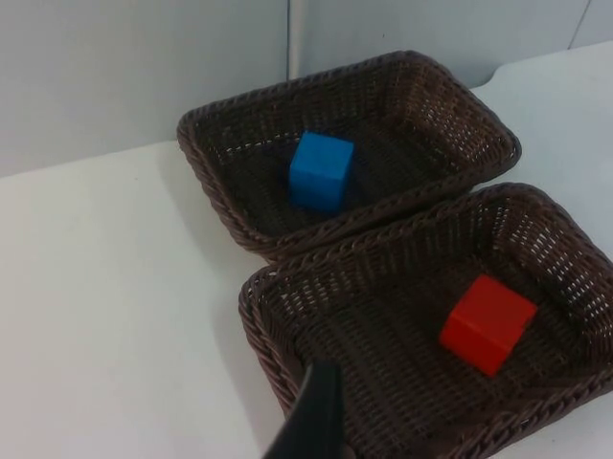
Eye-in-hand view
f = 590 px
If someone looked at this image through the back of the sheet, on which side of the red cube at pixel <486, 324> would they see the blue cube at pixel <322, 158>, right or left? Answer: right
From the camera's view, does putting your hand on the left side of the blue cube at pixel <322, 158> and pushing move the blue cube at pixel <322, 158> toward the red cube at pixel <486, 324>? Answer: yes
